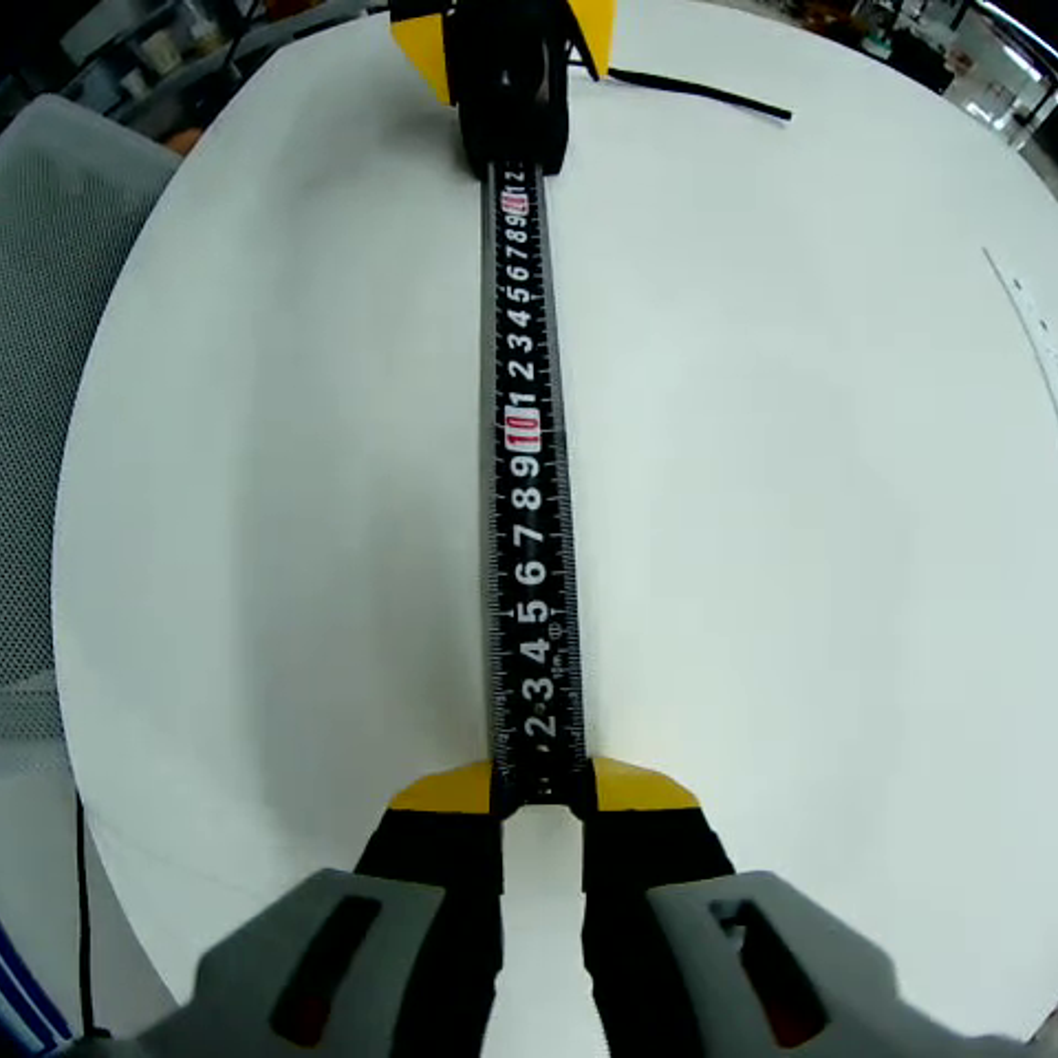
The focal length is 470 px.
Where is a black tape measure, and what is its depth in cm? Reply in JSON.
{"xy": [530, 556], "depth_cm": 12.1}
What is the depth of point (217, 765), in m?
0.12
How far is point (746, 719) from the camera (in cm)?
12.4
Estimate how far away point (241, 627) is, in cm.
12.9
